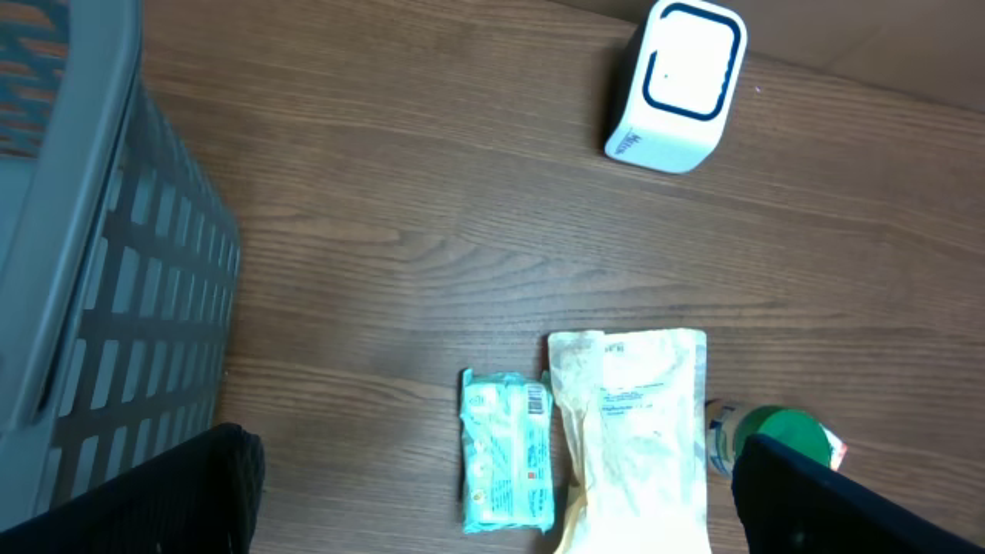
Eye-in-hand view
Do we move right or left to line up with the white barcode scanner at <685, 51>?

Right

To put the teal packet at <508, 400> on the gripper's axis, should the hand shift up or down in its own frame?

Down

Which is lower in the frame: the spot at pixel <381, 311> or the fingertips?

The fingertips

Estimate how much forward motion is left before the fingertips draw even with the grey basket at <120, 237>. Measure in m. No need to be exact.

0.10 m

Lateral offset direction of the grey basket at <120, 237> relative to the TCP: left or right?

Left

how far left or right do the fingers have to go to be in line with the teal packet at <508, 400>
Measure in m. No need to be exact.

0.01 m right

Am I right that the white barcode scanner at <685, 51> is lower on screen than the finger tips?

No

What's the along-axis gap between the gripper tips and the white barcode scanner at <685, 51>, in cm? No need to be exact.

38 cm

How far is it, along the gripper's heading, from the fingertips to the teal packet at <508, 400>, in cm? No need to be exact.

25 cm

